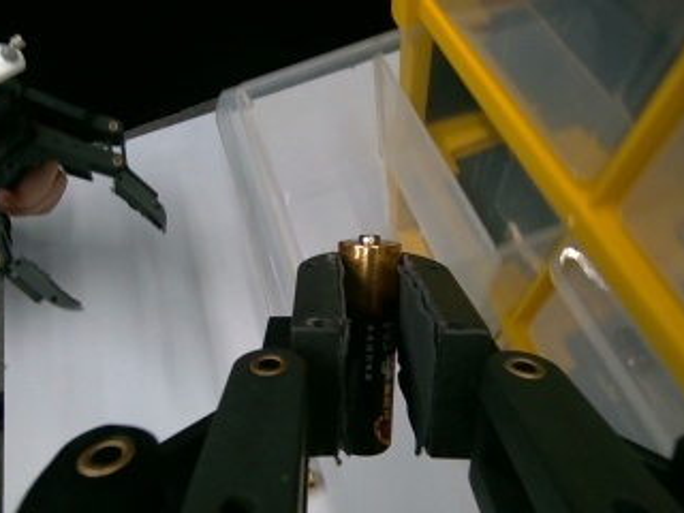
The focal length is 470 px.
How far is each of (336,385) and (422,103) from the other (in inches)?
8.33

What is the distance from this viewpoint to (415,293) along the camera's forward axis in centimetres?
9.1

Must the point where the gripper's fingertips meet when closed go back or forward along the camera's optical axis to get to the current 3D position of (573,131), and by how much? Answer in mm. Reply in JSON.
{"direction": "forward", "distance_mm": 31}

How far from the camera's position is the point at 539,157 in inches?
6.12

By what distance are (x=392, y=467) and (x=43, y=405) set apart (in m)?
0.270

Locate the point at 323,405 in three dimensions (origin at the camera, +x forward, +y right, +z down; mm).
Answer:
(76, -3, 24)

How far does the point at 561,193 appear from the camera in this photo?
5.92 inches

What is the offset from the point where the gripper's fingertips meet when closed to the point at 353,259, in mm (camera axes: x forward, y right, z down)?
(-1, -1, -8)

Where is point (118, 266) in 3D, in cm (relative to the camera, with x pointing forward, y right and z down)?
(40.1, -19.8, 0.8)

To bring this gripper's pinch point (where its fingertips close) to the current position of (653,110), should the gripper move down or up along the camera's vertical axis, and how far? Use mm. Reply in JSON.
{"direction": "up", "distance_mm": 44}

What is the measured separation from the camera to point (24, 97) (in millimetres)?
251

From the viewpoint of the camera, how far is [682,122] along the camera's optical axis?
113mm

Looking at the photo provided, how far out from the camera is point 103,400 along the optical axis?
1.136ft

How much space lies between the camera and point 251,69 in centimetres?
116.0

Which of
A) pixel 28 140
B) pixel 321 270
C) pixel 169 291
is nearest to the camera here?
pixel 321 270

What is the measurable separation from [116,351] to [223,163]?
19.7 cm

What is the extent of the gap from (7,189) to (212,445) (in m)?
0.309

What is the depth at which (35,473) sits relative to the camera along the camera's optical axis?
1.066 feet

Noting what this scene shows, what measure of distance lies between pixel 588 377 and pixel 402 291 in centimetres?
12.4

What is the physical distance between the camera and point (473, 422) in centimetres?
7.6

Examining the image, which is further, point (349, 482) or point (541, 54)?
point (349, 482)

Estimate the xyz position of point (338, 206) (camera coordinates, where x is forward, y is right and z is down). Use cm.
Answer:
(41.1, -0.3, -4.4)

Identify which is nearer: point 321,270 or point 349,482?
point 321,270

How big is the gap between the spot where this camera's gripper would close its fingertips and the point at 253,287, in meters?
0.280

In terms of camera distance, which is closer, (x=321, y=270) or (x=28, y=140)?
(x=321, y=270)

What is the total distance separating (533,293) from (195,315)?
269 millimetres

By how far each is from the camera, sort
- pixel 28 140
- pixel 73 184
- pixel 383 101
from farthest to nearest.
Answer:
pixel 73 184 > pixel 28 140 > pixel 383 101
